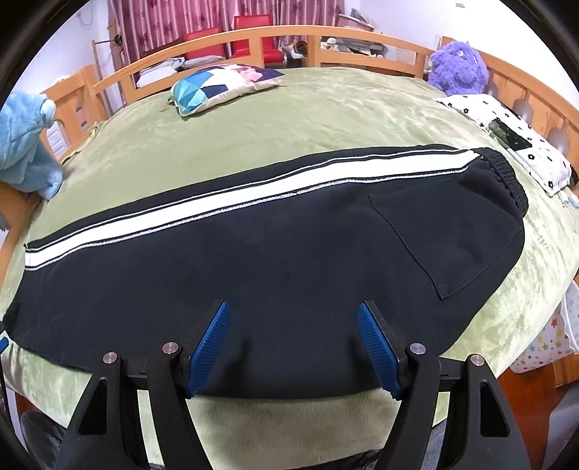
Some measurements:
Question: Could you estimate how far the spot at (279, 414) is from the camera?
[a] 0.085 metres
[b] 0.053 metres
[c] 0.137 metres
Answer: [c]

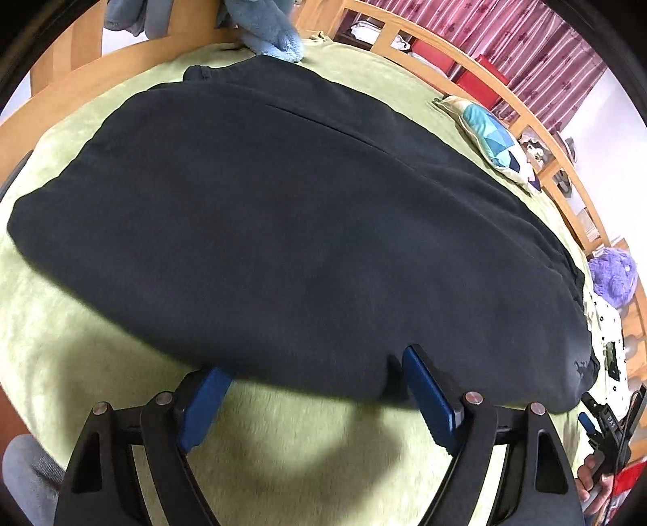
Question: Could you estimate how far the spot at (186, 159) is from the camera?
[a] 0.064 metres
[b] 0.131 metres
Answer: [b]

